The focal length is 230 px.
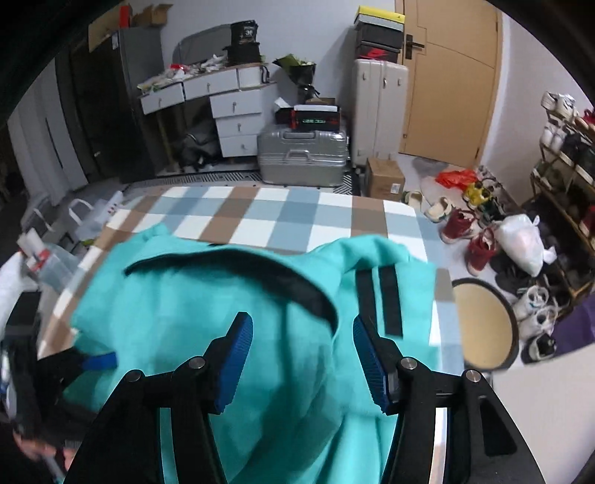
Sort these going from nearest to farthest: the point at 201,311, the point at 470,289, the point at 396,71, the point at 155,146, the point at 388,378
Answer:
the point at 388,378 < the point at 201,311 < the point at 470,289 < the point at 396,71 < the point at 155,146

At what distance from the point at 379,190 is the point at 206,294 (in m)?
1.00

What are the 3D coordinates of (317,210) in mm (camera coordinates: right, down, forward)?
(23, -79, 384)

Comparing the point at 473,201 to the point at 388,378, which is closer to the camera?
the point at 388,378

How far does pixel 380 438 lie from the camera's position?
0.15 metres

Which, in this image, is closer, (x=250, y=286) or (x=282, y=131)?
(x=250, y=286)

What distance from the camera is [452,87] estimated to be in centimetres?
104.9

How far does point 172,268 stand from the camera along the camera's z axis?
0.26m

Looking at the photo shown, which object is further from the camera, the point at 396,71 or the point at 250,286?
the point at 396,71

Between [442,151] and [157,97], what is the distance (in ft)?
7.00

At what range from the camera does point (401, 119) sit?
98.2 cm

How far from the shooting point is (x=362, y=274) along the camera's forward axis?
0.23 m

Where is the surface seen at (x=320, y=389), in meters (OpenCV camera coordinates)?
(0.014, 0.106, 0.162)

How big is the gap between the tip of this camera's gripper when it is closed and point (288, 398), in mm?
93

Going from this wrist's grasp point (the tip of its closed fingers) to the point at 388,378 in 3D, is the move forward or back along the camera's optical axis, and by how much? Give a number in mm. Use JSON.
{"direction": "back", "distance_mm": 63}

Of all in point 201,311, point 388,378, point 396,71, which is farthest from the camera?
point 396,71

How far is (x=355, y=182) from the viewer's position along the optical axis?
1190 mm

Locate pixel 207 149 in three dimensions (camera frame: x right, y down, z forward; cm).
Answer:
(-65.9, -74.2, 135.4)

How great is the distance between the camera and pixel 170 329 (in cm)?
21.2

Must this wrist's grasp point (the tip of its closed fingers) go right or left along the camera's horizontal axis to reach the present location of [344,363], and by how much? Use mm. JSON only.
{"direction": "right", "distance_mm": 35}

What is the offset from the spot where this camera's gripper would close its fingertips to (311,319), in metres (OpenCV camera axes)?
(0.007, 0.020, 0.071)

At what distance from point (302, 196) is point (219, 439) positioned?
1.273ft

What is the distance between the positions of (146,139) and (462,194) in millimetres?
2224

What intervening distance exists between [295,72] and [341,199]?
1.21m

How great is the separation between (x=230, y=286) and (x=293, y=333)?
9.0cm

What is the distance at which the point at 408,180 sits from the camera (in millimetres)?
1260

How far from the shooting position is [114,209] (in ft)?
2.39
